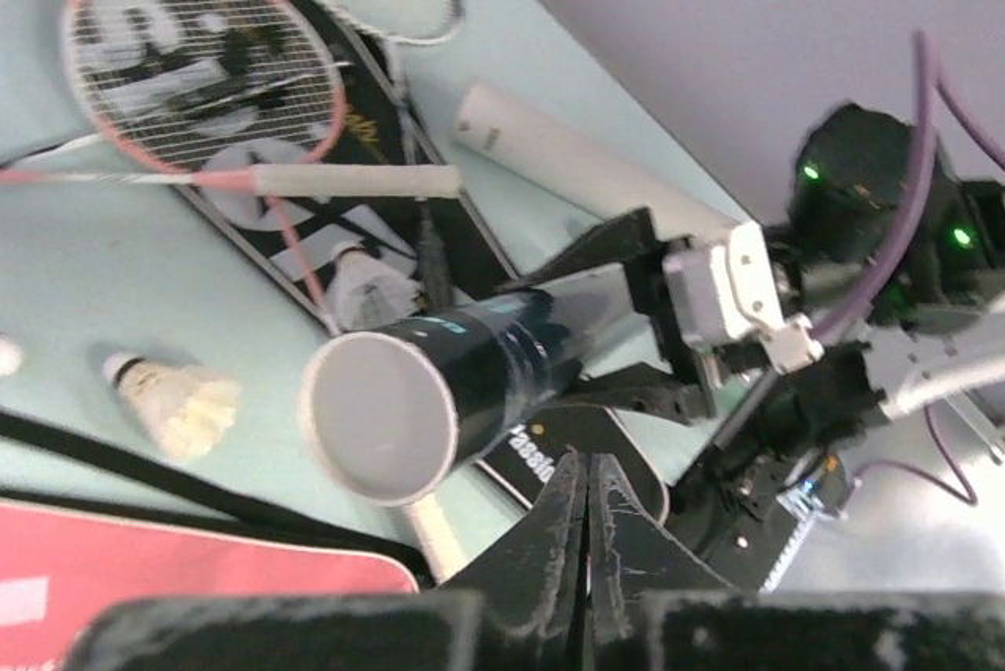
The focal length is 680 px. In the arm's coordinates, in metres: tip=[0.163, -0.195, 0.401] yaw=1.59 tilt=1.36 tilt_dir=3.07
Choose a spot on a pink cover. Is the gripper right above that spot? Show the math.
Pink cover: pixel (27, 564)
Where the gripper would land: (362, 633)
Error right in the image ≈ -0.201 m
Error up in the image ≈ 0.028 m
Image right, in the arm's axes = (cos(yaw), sin(yaw)) = (cos(1.59), sin(1.59)) = (-0.019, 1.000)
Image up, in the arm's axes = (-sin(yaw), cos(yaw)) = (-1.000, -0.019)
Move = error right * image right + error up * image up = -0.201 * (-0.019, 1.000) + 0.028 * (-1.000, -0.019) = (-0.024, -0.202) m
Goal = tip + move = (0.163, -0.195) + (-0.024, -0.202) = (0.139, -0.397) m
Distance to move = sqrt((-0.024)^2 + (-0.202)^2) = 0.203 m
Lined up (within 0.02 m)? 0.203 >= 0.02, so no
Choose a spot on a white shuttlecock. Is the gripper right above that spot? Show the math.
White shuttlecock: pixel (180, 398)
Where the gripper would land: (362, 633)
Error right in the image ≈ -0.142 m
Error up in the image ≈ 0.137 m
Image right, in the arm's axes = (cos(yaw), sin(yaw)) = (cos(1.59), sin(1.59)) = (-0.019, 1.000)
Image up, in the arm's axes = (-sin(yaw), cos(yaw)) = (-1.000, -0.019)
Move = error right * image right + error up * image up = -0.142 * (-0.019, 1.000) + 0.137 * (-1.000, -0.019) = (-0.134, -0.145) m
Goal = tip + move = (0.163, -0.195) + (-0.134, -0.145) = (0.029, -0.340) m
Distance to move = sqrt((-0.134)^2 + (-0.145)^2) = 0.197 m
Lined up (within 0.02 m)? 0.197 >= 0.02, so no
